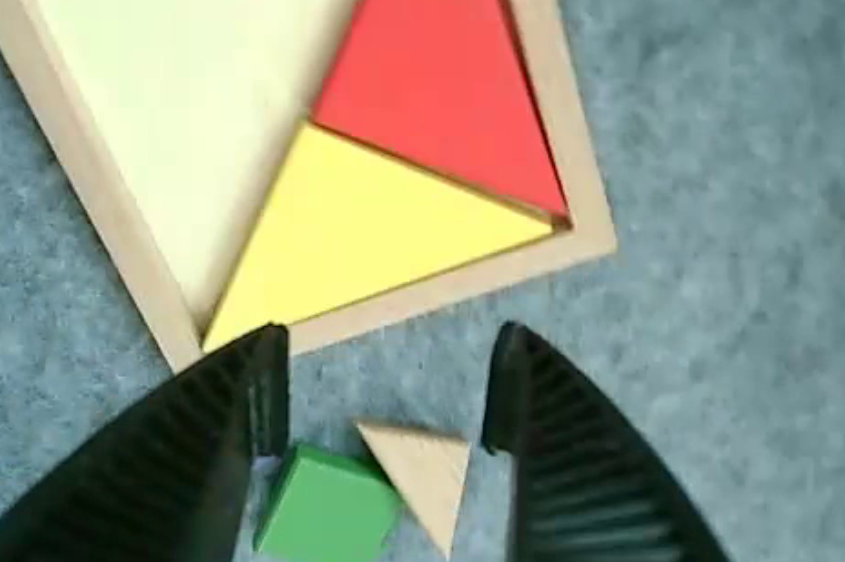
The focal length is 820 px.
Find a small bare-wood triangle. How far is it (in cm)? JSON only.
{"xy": [425, 473], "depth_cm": 23.1}
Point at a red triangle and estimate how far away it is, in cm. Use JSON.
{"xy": [439, 59], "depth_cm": 18.8}
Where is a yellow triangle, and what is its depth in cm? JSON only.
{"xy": [359, 222], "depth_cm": 20.3}
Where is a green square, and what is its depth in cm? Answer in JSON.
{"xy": [326, 508], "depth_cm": 23.6}
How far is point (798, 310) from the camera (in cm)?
22.7
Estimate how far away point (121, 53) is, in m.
0.193
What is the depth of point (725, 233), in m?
0.217
